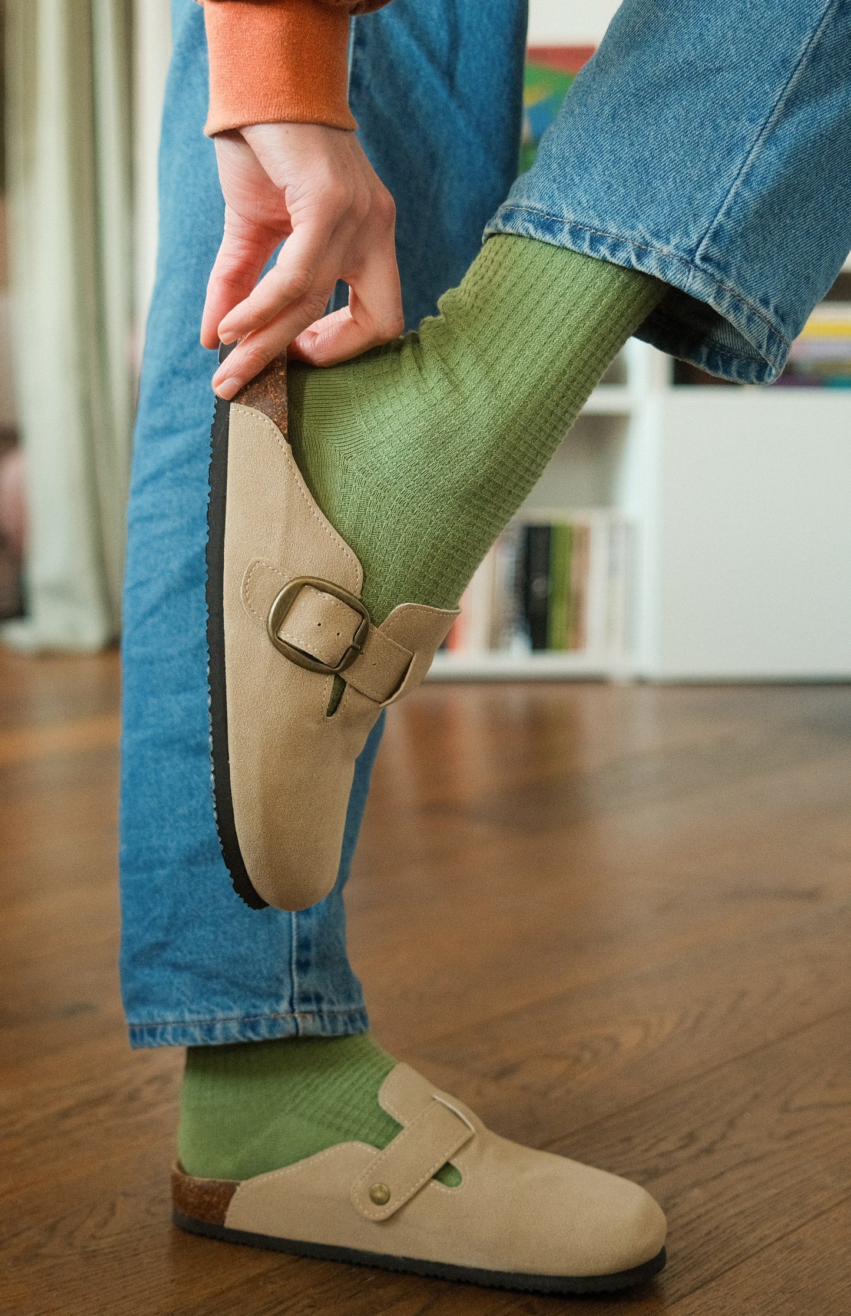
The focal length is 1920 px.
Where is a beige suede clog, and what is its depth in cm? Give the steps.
Position in the image: (290, 658)
Edges: (274, 362), (301, 907)
Apparent size = √((301 − 274)² + (907 − 362)²) = 546 px
Actual size ≈ 25.4 cm
Distance = focal length × actual size ÷ apparent size = 1920 × 25.4 ÷ 546 = 89.3 cm
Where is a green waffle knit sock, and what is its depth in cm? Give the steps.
Position in the image: (460, 414)
Edges: (347, 543), (595, 261)
Apparent size = √((595 − 347)² + (543 − 261)²) = 376 px
Actual size ≈ 17.5 cm
Distance = focal length × actual size ÷ apparent size = 1920 × 17.5 ÷ 376 = 89.4 cm
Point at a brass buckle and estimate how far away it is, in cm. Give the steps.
Position in the image: (297, 653)
Edges: (275, 597), (359, 653)
Apparent size = √((359 − 275)² + (653 − 597)²) = 101 px
Actual size ≈ 4.6 cm
Distance = focal length × actual size ÷ apparent size = 1920 × 4.6 ÷ 101 = 87.4 cm
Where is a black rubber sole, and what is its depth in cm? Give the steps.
Position in the image: (218, 657)
Edges: (222, 357), (250, 906)
Apparent size = √((250 − 222)² + (906 − 357)²) = 550 px
Actual size ≈ 25.7 cm
Distance = focal length × actual size ÷ apparent size = 1920 × 25.7 ÷ 550 = 89.7 cm
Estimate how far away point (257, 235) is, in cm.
88.2
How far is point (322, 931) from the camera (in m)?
0.983
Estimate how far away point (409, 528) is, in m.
0.902
